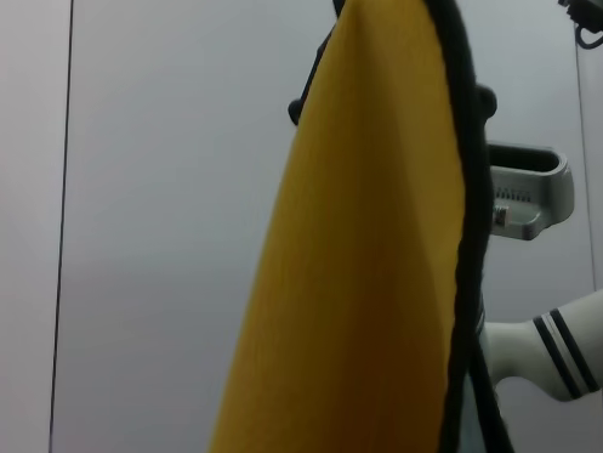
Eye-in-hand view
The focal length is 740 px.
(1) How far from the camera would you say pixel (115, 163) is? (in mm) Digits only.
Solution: 835
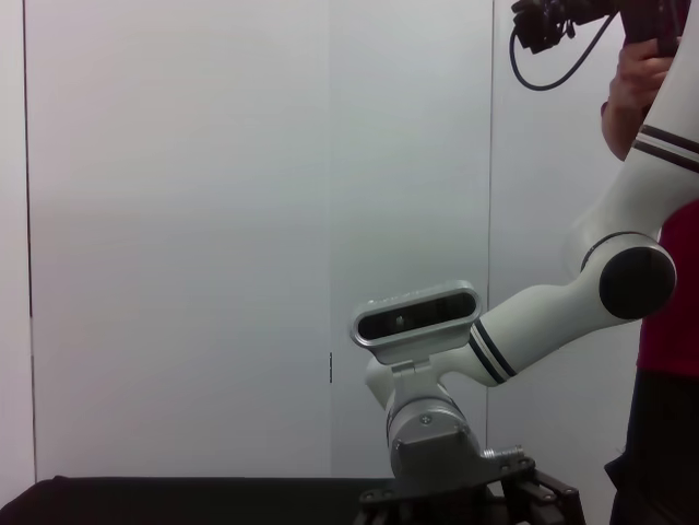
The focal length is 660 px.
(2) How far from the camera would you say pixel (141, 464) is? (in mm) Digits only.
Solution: 881
